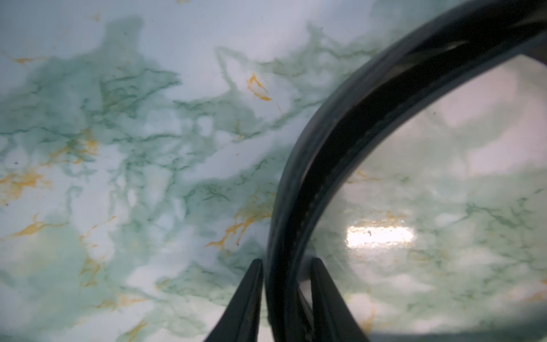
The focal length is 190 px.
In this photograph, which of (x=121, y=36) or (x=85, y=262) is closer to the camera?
(x=121, y=36)

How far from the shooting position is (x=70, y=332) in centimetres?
10.9

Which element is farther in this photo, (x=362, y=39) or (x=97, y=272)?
(x=97, y=272)

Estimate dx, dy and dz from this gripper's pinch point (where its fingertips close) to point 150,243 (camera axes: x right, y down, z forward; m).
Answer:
(-0.067, -0.012, 0.002)

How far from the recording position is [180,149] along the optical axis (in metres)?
0.09

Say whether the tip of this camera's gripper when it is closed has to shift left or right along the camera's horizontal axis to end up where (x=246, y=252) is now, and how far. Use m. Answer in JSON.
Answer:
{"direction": "left", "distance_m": 0.018}

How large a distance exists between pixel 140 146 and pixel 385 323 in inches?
5.78

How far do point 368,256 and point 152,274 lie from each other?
4.36 inches

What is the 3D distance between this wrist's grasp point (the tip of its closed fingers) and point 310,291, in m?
0.02

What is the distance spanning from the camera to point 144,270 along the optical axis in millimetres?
100

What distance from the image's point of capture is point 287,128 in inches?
3.31

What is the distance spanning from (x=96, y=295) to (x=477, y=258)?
7.71 inches

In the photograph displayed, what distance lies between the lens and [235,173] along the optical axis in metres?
0.09

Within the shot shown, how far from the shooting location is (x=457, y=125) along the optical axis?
8.1cm

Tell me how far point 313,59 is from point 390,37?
31mm

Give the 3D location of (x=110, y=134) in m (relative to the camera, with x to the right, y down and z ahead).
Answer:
(-0.079, -0.012, 0.088)

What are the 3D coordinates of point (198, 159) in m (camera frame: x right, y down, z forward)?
(-0.038, -0.001, 0.088)

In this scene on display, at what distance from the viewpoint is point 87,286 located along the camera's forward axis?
4.06 inches

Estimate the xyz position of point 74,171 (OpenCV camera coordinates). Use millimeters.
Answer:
(-99, 4, 92)

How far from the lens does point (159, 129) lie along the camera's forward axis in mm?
87

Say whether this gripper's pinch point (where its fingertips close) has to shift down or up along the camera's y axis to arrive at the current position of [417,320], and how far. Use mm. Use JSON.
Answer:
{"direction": "down", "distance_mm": 26}

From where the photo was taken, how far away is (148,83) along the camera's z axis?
83mm

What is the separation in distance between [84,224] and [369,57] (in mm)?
153

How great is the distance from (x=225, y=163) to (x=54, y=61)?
8.4 centimetres
